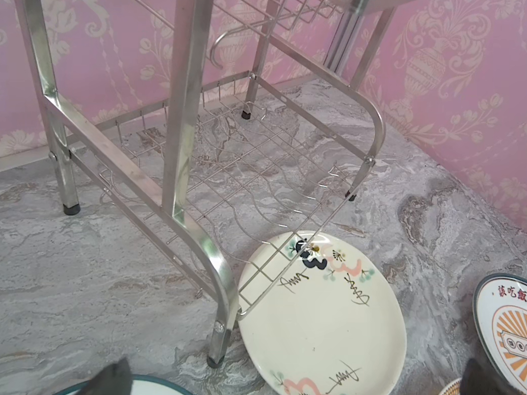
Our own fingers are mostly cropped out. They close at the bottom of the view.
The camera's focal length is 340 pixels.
In the pointing direction, the distance still to close between the jaws and the cream floral plate at (324, 335) is 8.3 inches.
The left/right gap between the gripper fingers and the cream floral plate at (324, 335) measures 1.4 inches to the right.
The lateral offset of the dish rack at (244, 173) from the gripper fingertips is 2.9 inches to the left.
